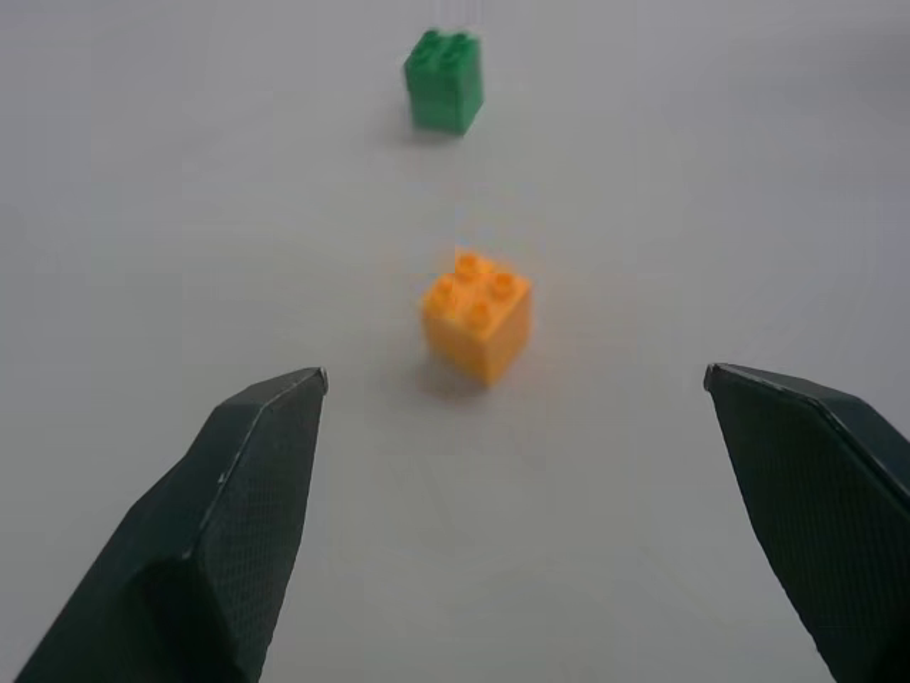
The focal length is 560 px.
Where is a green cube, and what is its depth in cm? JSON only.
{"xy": [445, 80], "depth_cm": 26.7}
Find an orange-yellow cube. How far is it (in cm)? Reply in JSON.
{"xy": [478, 315], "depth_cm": 18.8}
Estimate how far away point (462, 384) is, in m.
0.217
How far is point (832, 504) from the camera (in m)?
0.068
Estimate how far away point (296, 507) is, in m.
0.082
